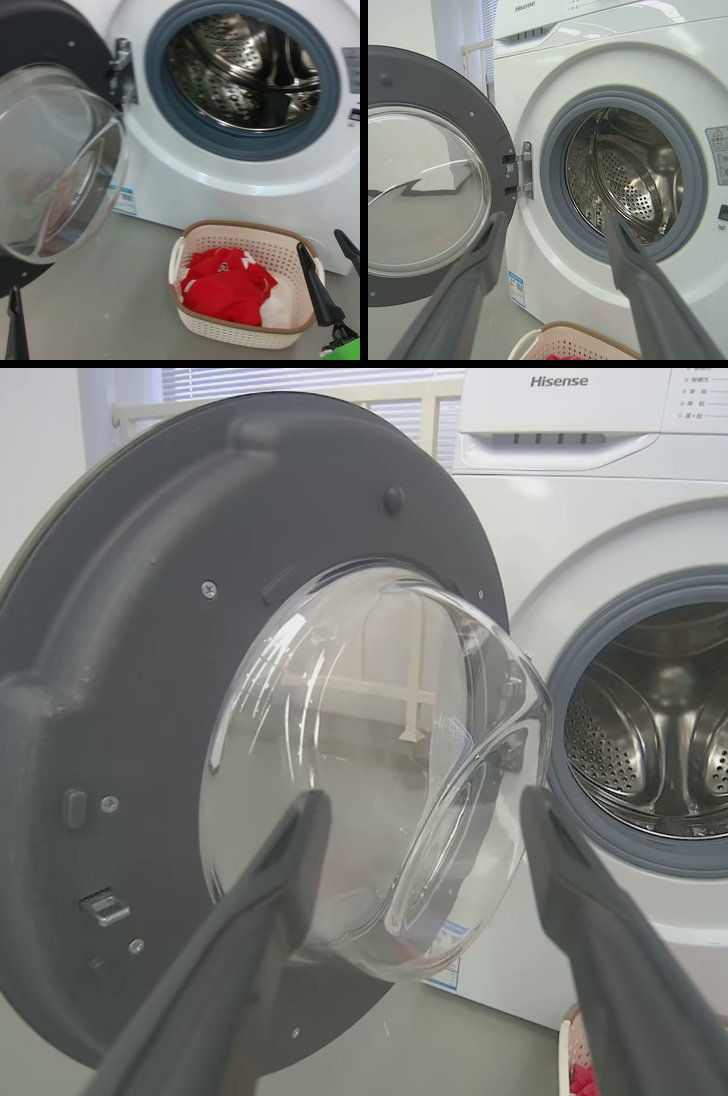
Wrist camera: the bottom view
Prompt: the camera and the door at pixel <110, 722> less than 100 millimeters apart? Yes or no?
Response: No

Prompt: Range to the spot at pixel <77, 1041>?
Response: Approximately 218 millimeters.

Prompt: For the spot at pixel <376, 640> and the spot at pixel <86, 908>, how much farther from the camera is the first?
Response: It's 58 millimeters deeper.

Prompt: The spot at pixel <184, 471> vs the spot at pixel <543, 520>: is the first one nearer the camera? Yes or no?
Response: Yes

